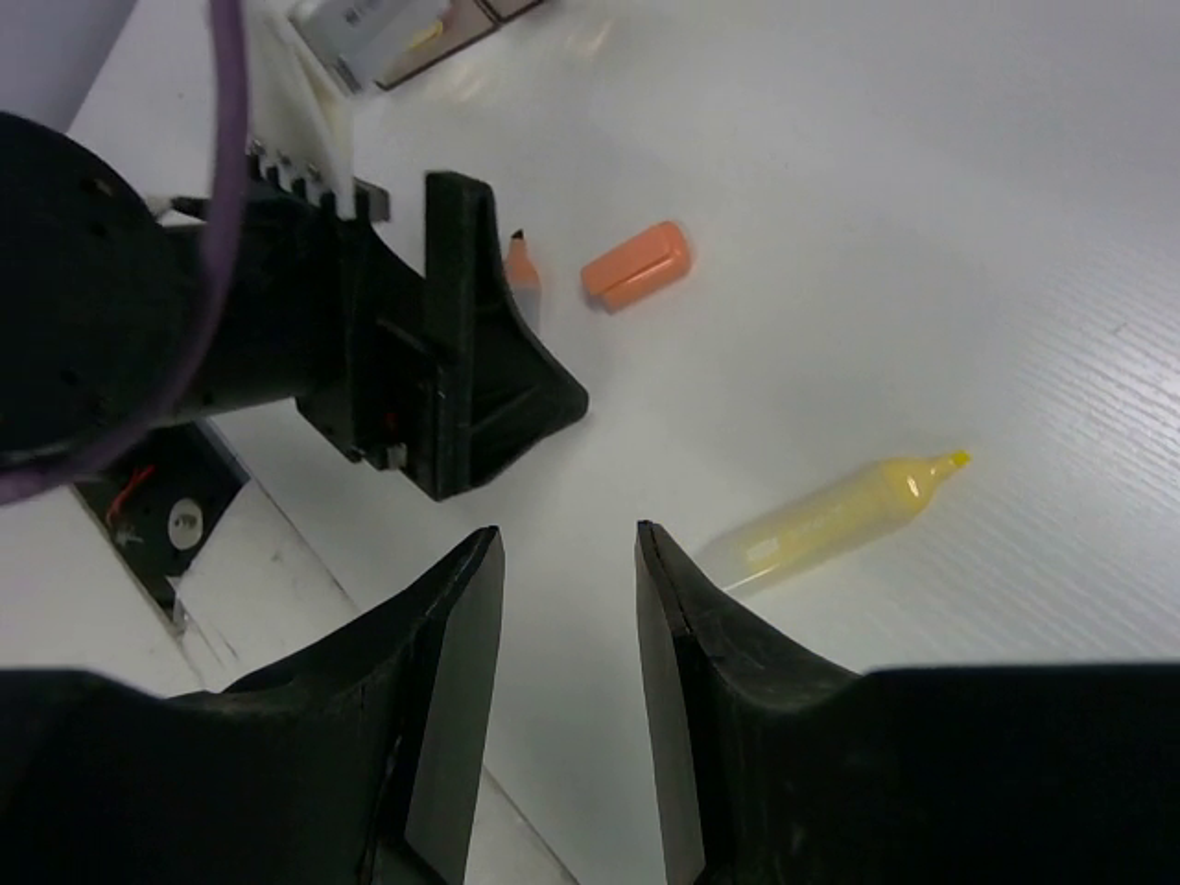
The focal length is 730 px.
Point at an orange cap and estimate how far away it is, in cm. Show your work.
Position in the image: (653, 259)
Edge pixels: (588, 294), (686, 242)
Span in pixels = sqrt((686 - 588)^2 + (294 - 242)^2) = 111 px
True span: about 4.6 cm
Depth = focal length * true span / span in pixels = 730 * 4.6 / 111 = 30.3 cm
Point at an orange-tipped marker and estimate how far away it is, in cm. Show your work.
Position in the image: (522, 275)
Edge pixels: (510, 243), (539, 319)
Span in pixels = sqrt((539 - 510)^2 + (319 - 243)^2) = 81 px
True span: about 3.8 cm
Depth = focal length * true span / span in pixels = 730 * 3.8 / 81 = 34.2 cm
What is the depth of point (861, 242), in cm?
27.6
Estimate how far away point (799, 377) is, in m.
0.28
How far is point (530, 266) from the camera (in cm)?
33.4
